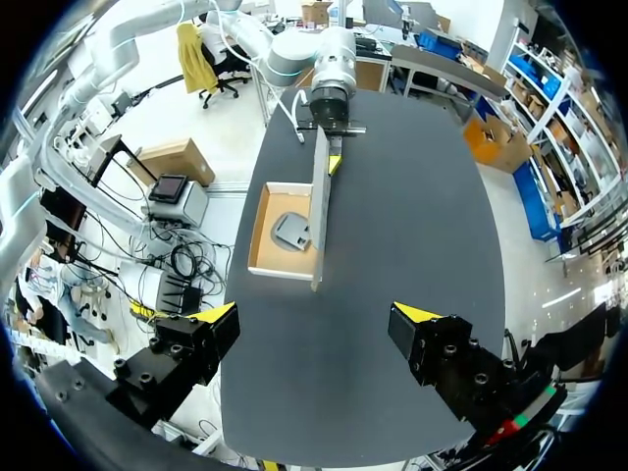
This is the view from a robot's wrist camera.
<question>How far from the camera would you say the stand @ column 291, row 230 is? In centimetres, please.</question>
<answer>The depth is 42.6 cm.</answer>
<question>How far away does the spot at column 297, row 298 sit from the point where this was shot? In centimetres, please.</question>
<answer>Somewhere near 38.9 cm.</answer>
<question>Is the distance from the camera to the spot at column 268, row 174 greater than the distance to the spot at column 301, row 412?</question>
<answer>Yes</answer>
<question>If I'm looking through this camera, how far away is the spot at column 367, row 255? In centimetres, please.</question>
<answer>About 41.9 cm.</answer>
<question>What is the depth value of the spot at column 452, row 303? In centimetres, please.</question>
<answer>Estimated at 37.3 cm.</answer>
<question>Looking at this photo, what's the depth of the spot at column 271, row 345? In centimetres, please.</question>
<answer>35.4 cm or so.</answer>
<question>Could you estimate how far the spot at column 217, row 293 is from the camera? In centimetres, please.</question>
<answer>It's about 102.3 cm away.</answer>
